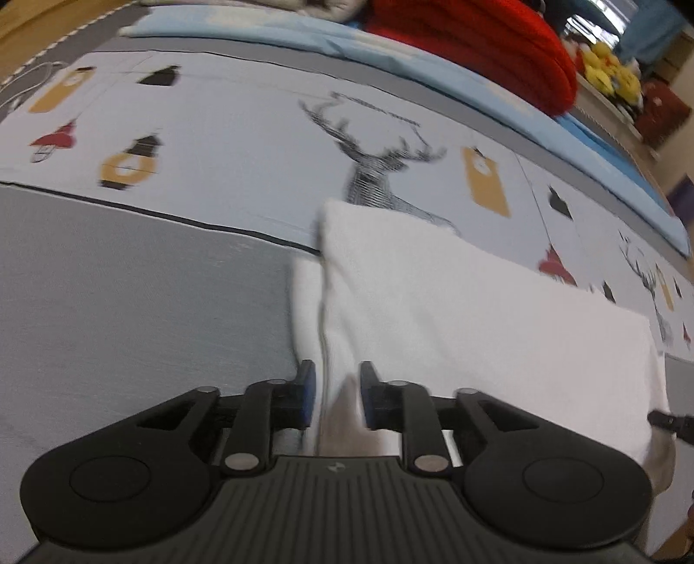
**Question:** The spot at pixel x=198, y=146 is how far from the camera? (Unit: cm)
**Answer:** 27.0 cm.

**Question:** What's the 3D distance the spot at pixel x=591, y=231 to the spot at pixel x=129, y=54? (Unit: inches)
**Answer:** 32.6 in.

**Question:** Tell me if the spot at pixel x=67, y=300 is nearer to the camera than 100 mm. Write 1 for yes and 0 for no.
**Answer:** 0

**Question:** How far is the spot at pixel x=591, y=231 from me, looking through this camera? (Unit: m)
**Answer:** 0.422 m.

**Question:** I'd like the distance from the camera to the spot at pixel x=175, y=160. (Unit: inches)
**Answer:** 10.1 in.

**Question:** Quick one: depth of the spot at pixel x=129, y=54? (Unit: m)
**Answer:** 0.331 m.

